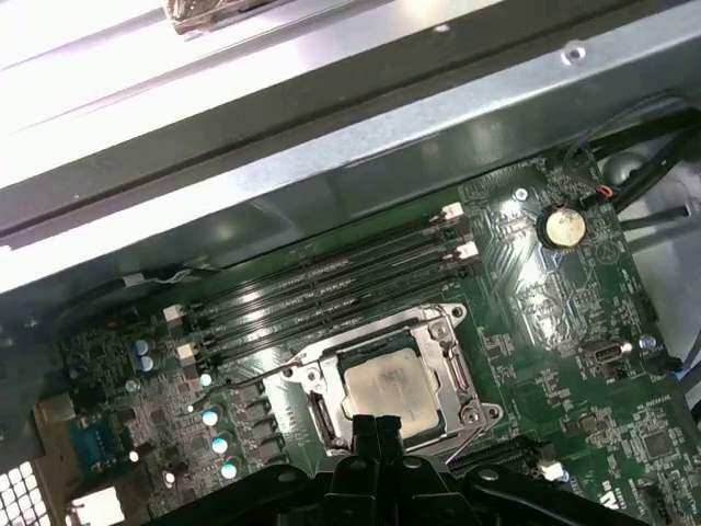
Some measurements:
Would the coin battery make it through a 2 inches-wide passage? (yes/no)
Yes
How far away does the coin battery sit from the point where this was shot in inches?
The camera is 8.7 inches from the coin battery.
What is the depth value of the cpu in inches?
Maybe 8.6 inches.
